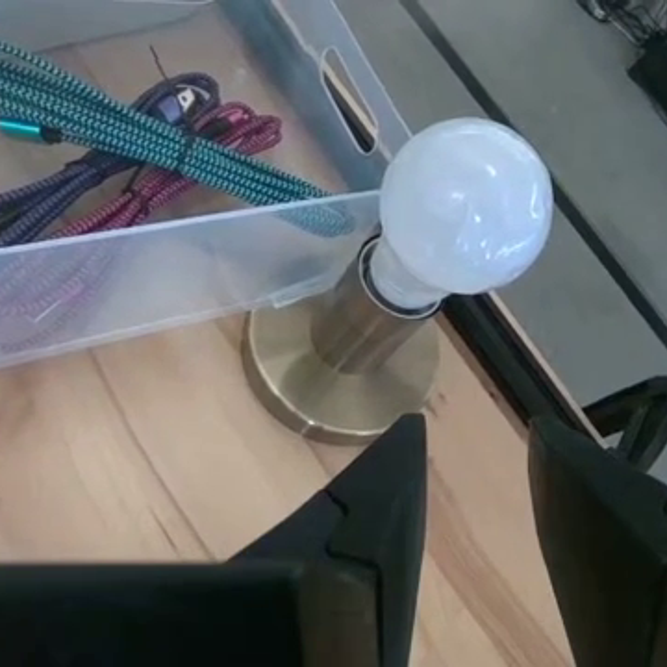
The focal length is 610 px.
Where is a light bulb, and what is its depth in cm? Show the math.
Position in the image: (467, 184)
Endpoints: (453, 291), (478, 119)
Size in the image = √((478 − 453)² + (291 − 119)²) = 174 px
Real size ≈ 5.6 cm
Distance from the camera = focal length × real size ÷ size in the image = 610 × 5.6 ÷ 174 = 19.6 cm
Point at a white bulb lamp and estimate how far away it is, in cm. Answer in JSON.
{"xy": [339, 351], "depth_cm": 27.2}
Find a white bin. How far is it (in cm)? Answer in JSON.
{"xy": [221, 260], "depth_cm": 22.1}
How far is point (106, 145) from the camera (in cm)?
25.6
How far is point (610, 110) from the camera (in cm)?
233.6
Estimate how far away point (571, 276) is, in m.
1.788
